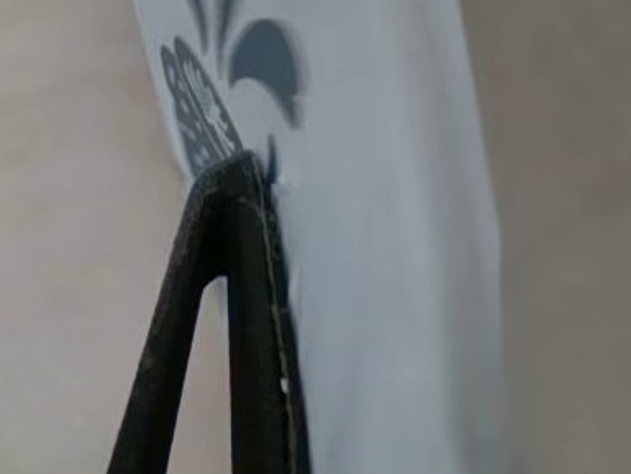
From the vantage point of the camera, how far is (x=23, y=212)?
17.8 centimetres

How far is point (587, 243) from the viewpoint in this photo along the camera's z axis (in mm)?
182

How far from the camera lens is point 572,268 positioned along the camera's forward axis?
0.181m

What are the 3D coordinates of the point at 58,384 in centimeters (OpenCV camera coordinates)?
(-4.2, 2.4, 16.8)

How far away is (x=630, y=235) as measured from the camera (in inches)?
7.21

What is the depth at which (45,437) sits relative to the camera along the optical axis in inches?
6.51

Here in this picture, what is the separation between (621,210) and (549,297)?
2.0cm

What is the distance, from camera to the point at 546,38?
19.3 cm

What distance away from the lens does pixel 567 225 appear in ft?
0.600

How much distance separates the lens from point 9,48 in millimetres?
188

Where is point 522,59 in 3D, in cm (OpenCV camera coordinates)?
(3.6, -3.1, 19.2)

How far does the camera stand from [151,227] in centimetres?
17.9

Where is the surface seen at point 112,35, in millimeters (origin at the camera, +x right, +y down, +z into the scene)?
(-37, -37, 190)
